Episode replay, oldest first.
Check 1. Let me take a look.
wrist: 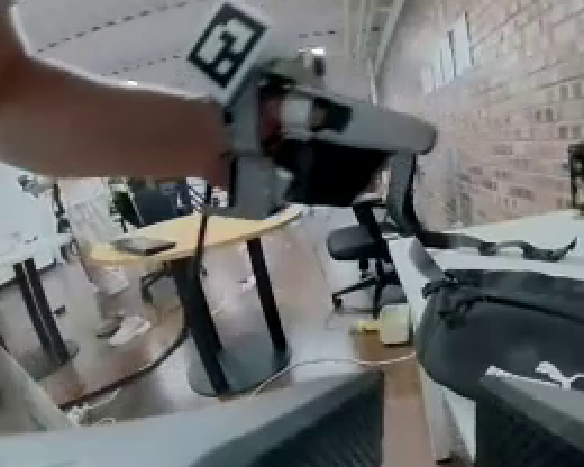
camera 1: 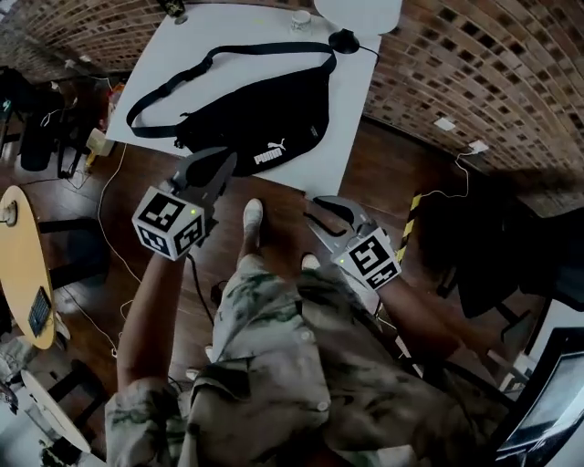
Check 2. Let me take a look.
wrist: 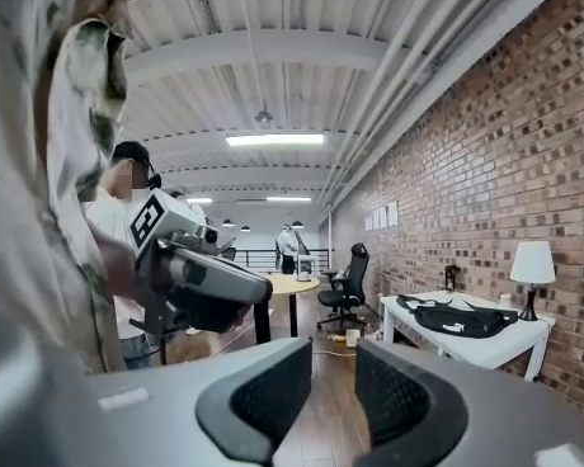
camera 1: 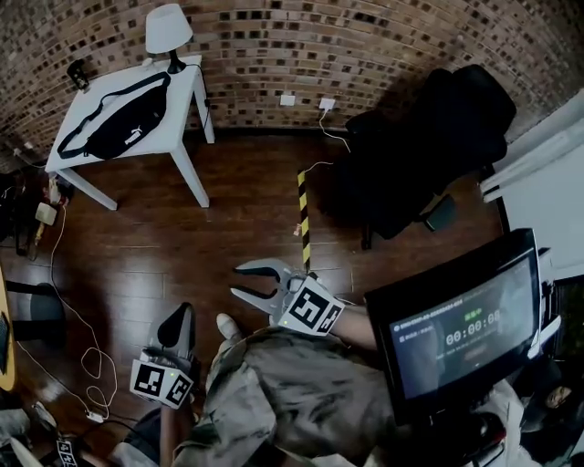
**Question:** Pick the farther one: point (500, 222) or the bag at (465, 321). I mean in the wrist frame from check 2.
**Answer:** Point (500, 222)

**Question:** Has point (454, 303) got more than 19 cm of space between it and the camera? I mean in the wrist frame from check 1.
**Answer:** Yes

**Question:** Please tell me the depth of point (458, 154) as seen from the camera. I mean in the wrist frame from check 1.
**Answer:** 193 cm

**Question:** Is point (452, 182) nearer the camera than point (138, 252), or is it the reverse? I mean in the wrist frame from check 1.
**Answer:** Point (138, 252)

